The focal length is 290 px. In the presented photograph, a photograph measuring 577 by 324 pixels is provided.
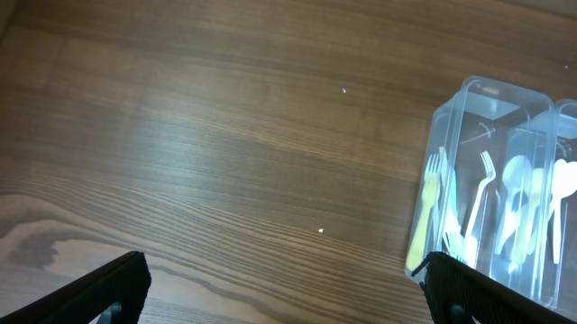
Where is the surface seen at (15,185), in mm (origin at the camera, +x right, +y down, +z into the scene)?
(-433, 37, 458)

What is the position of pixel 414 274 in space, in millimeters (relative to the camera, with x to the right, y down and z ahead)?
(193, 172, 449)

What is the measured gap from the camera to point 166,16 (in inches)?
20.64

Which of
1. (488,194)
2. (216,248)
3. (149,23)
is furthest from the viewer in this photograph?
(149,23)

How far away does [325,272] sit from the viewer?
0.450 metres

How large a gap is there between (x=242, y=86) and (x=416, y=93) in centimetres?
30.2

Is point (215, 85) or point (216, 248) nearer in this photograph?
point (216, 248)

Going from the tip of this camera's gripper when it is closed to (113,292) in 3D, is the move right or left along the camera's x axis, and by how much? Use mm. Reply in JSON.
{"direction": "left", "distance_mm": 46}

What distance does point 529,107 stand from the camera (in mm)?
430

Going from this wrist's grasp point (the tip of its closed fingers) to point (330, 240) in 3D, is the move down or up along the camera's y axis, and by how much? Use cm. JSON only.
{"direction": "down", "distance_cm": 8.9}

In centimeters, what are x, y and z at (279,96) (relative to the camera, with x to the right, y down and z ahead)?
(-1.7, -11.3, 50.2)

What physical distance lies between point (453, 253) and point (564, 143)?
0.280m

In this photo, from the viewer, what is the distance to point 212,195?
466 mm

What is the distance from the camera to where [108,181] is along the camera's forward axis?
46.4 centimetres

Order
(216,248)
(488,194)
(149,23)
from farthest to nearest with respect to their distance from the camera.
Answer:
(149,23), (488,194), (216,248)

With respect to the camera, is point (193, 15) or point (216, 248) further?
point (193, 15)

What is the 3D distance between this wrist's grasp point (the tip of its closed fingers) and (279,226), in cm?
37.1

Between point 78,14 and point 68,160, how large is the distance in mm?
268

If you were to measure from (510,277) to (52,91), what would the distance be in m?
0.809

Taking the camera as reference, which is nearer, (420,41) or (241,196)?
(241,196)

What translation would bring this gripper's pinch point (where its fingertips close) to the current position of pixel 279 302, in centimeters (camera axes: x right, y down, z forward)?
(-1.4, 17.8, 34.4)

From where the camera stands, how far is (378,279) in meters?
0.450

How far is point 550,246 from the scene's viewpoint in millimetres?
465

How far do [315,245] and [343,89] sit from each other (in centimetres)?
26.7

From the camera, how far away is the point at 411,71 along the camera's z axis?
0.519 meters

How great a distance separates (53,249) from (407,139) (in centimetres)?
58.8

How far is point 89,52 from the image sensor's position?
1.660ft
